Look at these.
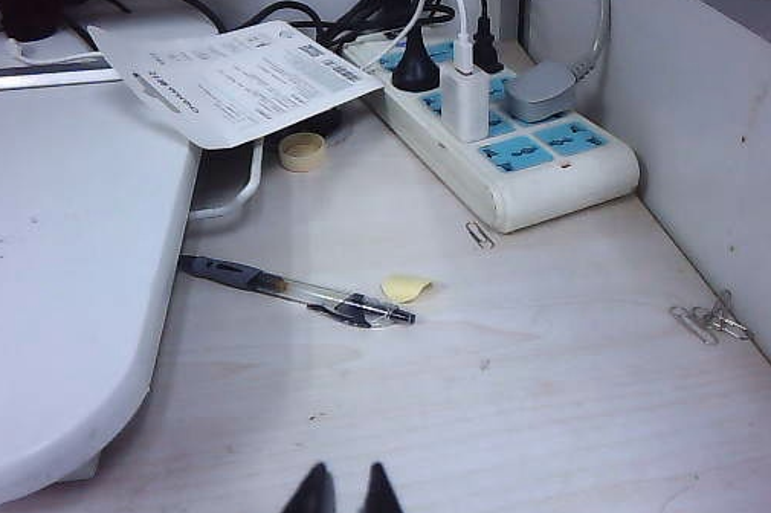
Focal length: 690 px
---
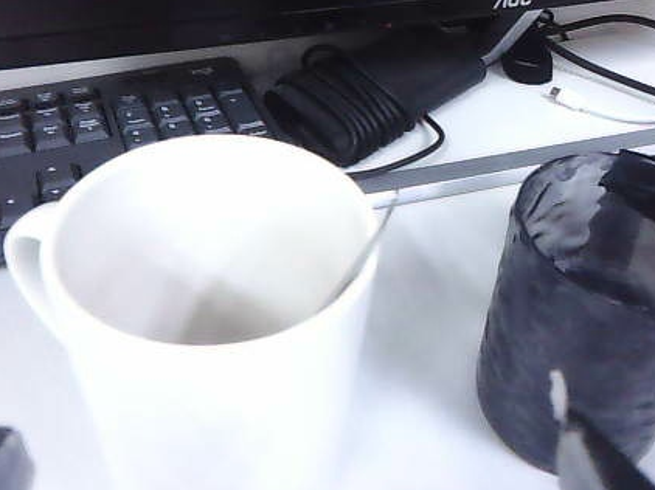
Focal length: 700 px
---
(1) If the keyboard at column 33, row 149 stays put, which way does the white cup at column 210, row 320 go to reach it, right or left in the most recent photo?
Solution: left
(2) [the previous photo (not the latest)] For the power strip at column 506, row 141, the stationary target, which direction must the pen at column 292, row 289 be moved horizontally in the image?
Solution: right
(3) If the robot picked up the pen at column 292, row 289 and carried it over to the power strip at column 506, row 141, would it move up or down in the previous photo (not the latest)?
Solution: up
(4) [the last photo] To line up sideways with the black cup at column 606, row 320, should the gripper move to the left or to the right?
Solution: right
